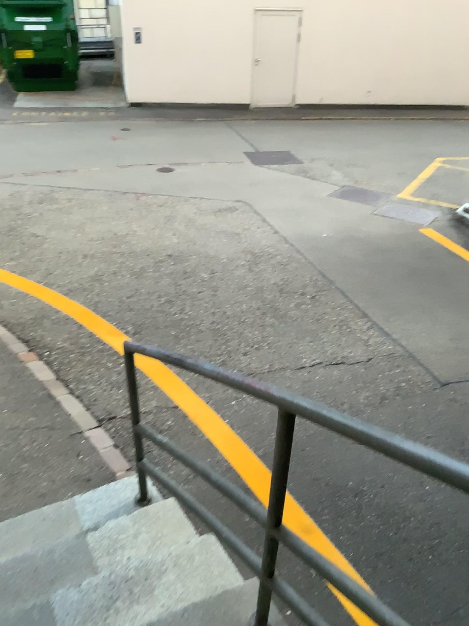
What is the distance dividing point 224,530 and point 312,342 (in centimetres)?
237

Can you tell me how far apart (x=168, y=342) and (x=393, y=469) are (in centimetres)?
191

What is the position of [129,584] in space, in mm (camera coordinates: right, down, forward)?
(-390, 1041, 1944)

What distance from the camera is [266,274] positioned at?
16.2ft

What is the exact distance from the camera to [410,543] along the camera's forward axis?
2.51m

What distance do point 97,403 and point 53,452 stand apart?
489 millimetres

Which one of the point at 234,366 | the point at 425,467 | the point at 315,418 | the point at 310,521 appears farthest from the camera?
the point at 234,366

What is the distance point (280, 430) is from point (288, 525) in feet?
4.99

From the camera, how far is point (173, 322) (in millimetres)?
4211

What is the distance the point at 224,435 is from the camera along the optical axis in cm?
197

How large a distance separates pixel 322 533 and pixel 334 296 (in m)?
2.45

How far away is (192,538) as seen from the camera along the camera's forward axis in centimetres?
221

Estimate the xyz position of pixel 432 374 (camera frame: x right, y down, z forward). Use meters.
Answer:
(1.39, 0.47, 3.63)

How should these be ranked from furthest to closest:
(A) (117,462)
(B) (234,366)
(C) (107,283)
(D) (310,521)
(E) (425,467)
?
(C) (107,283), (B) (234,366), (A) (117,462), (D) (310,521), (E) (425,467)

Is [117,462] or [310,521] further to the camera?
[117,462]

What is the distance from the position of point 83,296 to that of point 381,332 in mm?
2542

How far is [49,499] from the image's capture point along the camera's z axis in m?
2.63

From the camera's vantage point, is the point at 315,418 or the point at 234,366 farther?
the point at 234,366

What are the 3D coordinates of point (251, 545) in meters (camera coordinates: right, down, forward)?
(0.08, 1.09, 2.37)

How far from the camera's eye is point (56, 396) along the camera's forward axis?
3373mm

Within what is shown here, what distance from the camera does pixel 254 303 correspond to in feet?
14.7

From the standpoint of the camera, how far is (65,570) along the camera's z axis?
83.0 inches
